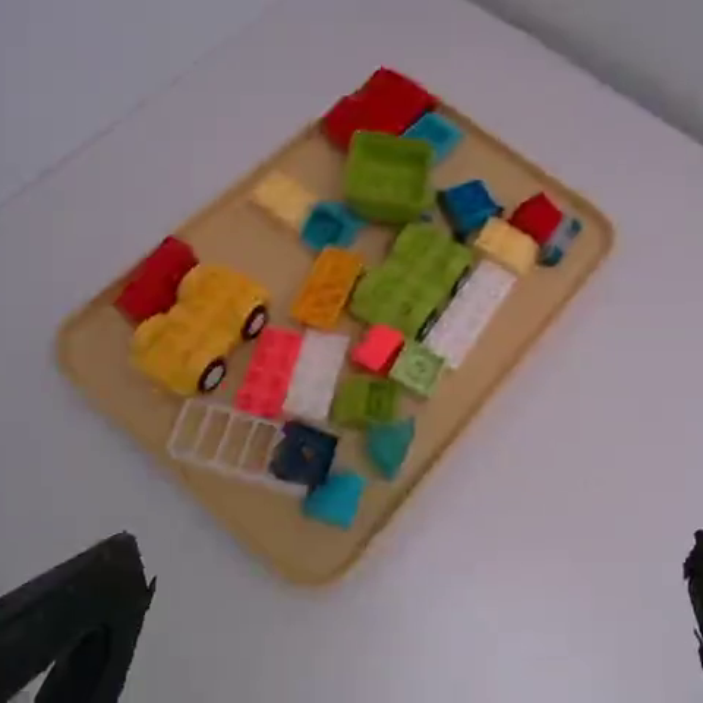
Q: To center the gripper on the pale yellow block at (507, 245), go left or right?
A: Right.
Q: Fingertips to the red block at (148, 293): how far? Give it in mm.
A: 363 mm.
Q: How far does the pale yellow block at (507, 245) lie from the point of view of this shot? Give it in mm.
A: 446 mm.
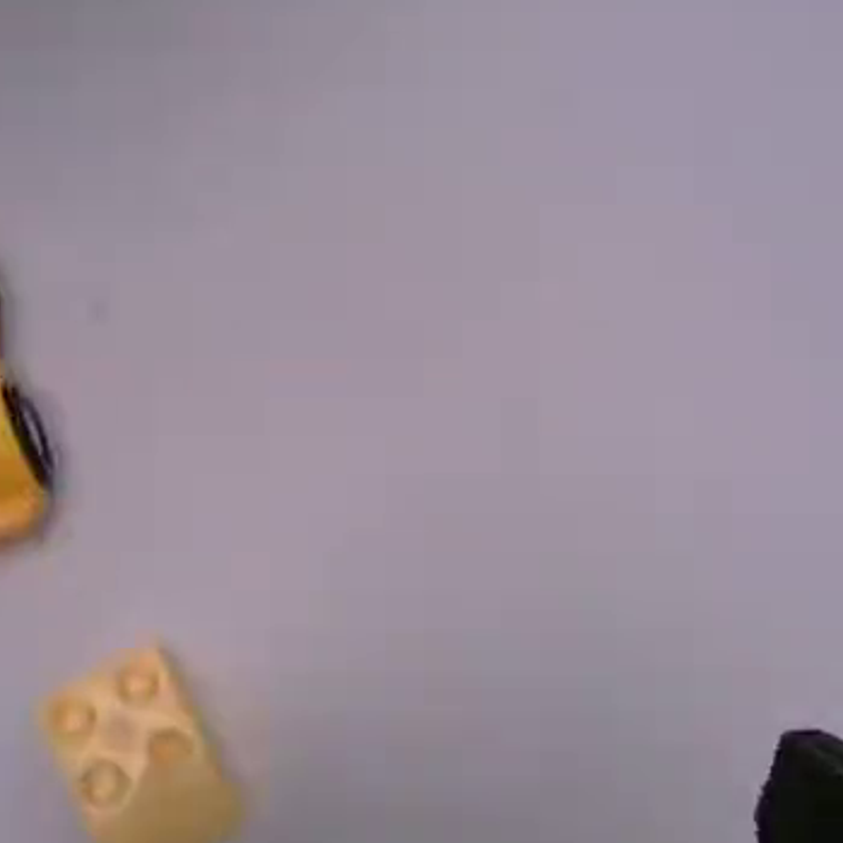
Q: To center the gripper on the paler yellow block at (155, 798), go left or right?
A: Left.
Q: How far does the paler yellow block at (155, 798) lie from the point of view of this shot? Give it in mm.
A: 220 mm.
